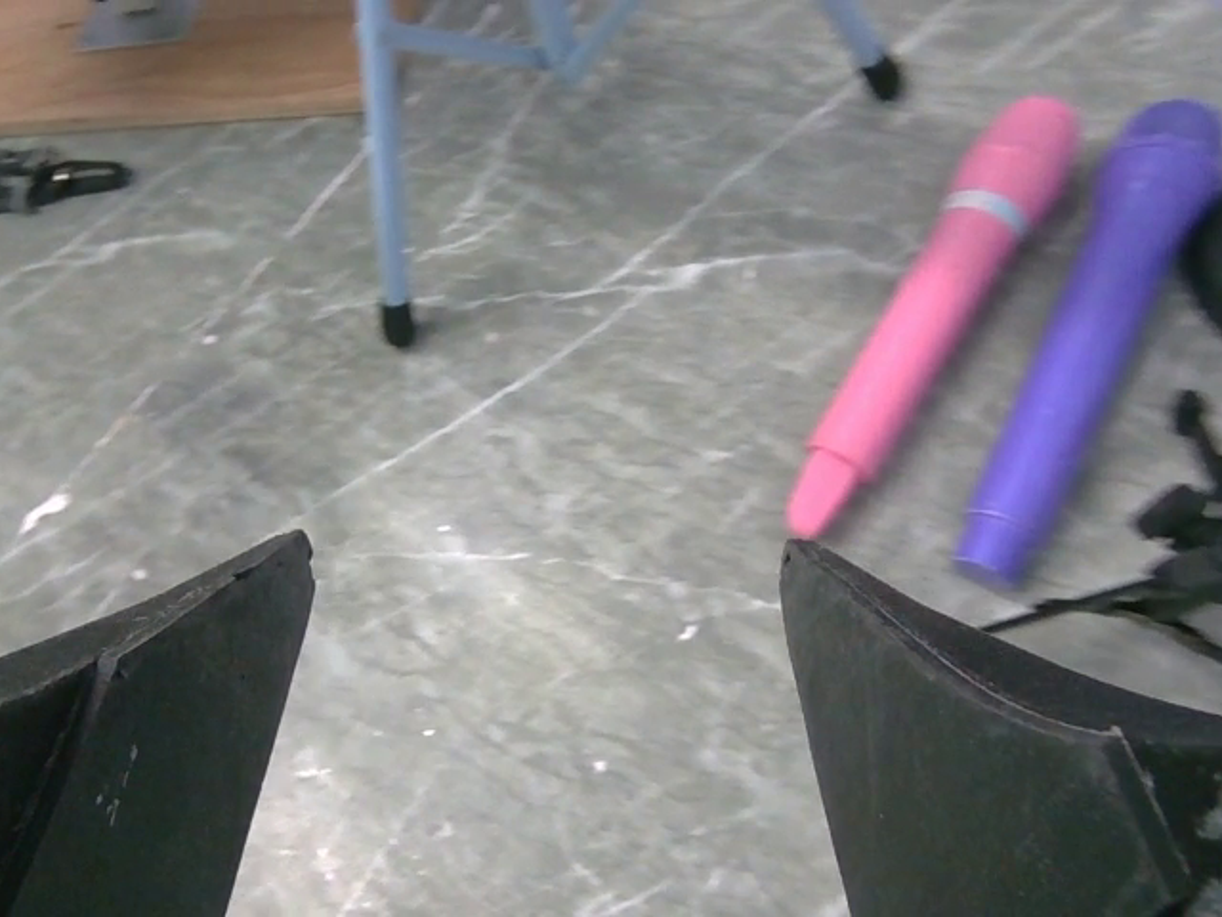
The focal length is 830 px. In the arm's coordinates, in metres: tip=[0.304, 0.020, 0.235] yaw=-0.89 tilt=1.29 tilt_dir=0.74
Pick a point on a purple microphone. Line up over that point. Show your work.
Purple microphone: pixel (1161, 172)
Where the gripper would land: (675, 709)
Offset right in the picture ≈ 0.223 m
Offset up in the picture ≈ 0.210 m
Picture right, in the arm's axes = (cos(yaw), sin(yaw)) = (cos(-0.89), sin(-0.89)) = (0.629, -0.777)
Picture up, in the arm's axes = (-sin(yaw), cos(yaw)) = (0.777, 0.629)
Move = offset right * picture right + offset up * picture up = 0.223 * (0.629, -0.777) + 0.210 * (0.777, 0.629) = (0.303, -0.041) m
New position = tip + move = (0.304, 0.020) + (0.303, -0.041) = (0.607, -0.021) m
Length of the move = sqrt(0.303^2 + (-0.041)^2) = 0.306 m
Lined up before moving (within 0.02 m)? 0.306 >= 0.02, so no
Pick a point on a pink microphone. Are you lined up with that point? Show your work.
Pink microphone: pixel (1011, 176)
Where the gripper would land: (675, 709)
Offset right in the picture ≈ 0.165 m
Offset up in the picture ≈ 0.221 m
Picture right, in the arm's axes = (cos(yaw), sin(yaw)) = (cos(-0.89), sin(-0.89)) = (0.629, -0.777)
Picture up, in the arm's axes = (-sin(yaw), cos(yaw)) = (0.777, 0.629)
Move = offset right * picture right + offset up * picture up = 0.165 * (0.629, -0.777) + 0.221 * (0.777, 0.629) = (0.276, 0.011) m
New position = tip + move = (0.304, 0.020) + (0.276, 0.011) = (0.580, 0.031) m
Length of the move = sqrt(0.276^2 + 0.011^2) = 0.276 m
Lined up (within 0.02 m)? 0.276 >= 0.02, so no
